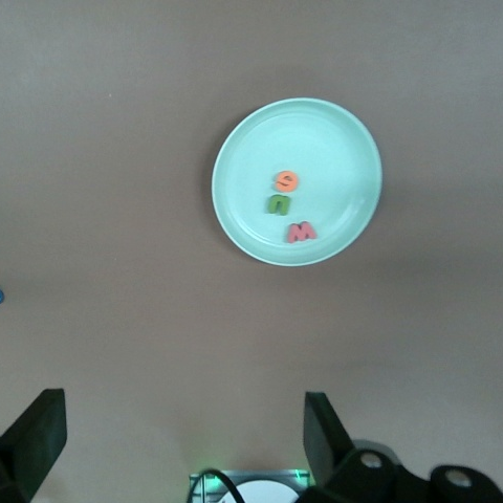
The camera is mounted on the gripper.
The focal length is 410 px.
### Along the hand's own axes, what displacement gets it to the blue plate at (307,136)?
122 mm to the right / 159 mm up / 329 mm forward

